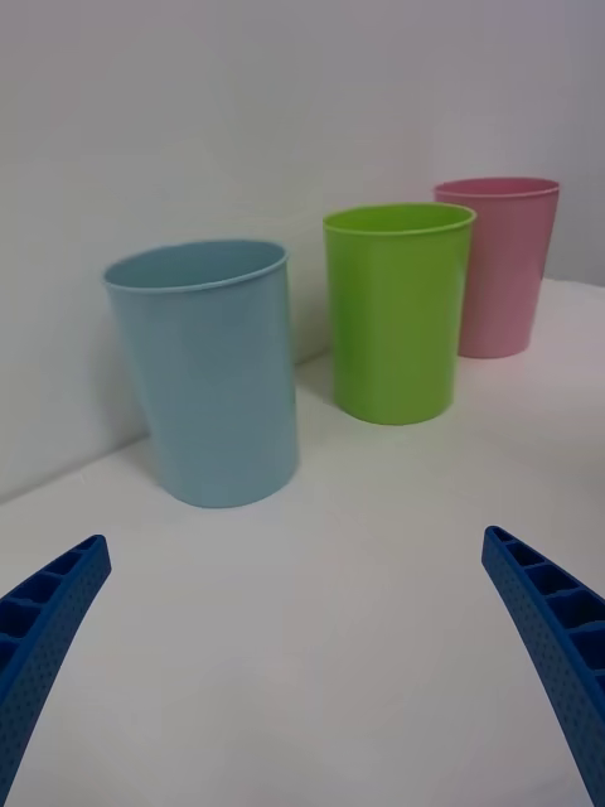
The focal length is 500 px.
the lime green bin near <396, 293> maximum length - 26.0 centimeters
the light blue bin near <208, 351> actual length - 26.2 centimeters
est. distance the lime green bin near <396, 293> to the light blue bin near <208, 351> - 21.3 centimeters
object width the light blue bin near <208, 351> - 14.0 centimeters
breadth of the lime green bin near <396, 293> - 14.2 centimeters
